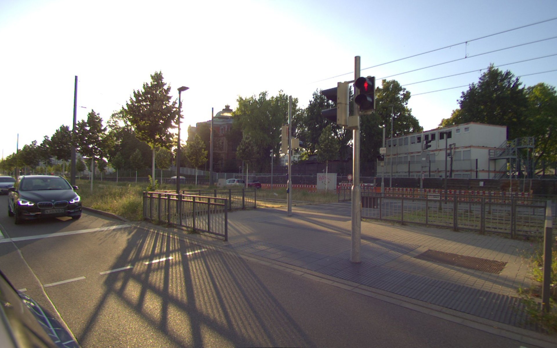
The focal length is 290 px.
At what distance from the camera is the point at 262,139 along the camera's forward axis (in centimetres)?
6449

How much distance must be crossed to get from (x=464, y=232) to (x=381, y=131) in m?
37.4

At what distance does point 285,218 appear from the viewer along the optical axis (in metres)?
10.1

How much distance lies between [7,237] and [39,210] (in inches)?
97.5

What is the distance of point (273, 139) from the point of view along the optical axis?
67830mm

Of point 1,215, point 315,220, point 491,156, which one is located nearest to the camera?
point 315,220

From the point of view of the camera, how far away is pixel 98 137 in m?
20.4

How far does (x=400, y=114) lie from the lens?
57504 mm

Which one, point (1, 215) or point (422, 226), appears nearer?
point (422, 226)

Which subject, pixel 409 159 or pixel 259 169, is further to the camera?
pixel 259 169

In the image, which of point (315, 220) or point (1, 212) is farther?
point (1, 212)

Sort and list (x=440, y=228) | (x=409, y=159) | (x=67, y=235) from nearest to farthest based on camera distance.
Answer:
(x=67, y=235)
(x=440, y=228)
(x=409, y=159)

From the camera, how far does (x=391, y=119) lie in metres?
59.7

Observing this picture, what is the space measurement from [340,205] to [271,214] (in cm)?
692

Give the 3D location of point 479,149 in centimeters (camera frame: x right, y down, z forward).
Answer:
(2467, -277, 3486)

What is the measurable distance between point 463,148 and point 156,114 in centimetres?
3641

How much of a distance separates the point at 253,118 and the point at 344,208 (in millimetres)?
51469

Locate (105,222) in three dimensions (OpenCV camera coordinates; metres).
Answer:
(-5.51, 1.59, 9.46)

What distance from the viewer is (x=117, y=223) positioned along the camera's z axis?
936 cm

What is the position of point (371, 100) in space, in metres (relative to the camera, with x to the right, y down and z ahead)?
(1.60, -1.16, 4.75)

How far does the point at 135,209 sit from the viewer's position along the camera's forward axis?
11.1 meters

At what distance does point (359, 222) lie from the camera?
949 cm

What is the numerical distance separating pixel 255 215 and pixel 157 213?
3.47 metres
